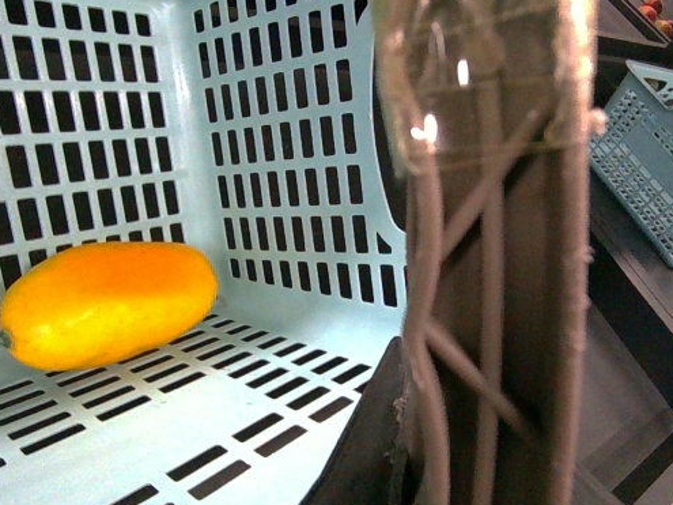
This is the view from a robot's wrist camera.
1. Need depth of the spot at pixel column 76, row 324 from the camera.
27.0 centimeters
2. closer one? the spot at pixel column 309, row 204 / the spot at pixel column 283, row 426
the spot at pixel column 283, row 426
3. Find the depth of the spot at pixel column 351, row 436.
7.3 centimeters
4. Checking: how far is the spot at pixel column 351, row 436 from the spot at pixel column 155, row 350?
25.3 centimeters
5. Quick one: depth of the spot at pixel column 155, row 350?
30.4 centimeters
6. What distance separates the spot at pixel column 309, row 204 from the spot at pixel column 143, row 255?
9.4 centimeters
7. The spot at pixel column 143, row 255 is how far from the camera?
30.2 centimeters
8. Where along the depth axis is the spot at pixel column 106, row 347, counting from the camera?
27.9 centimeters
